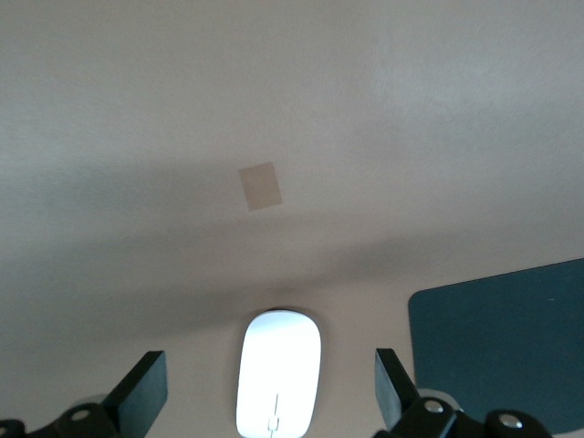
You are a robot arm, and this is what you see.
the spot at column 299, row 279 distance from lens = 27 cm
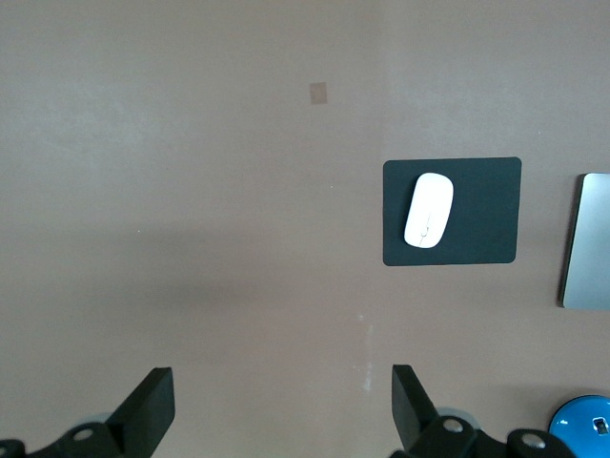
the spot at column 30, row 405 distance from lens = 64 cm
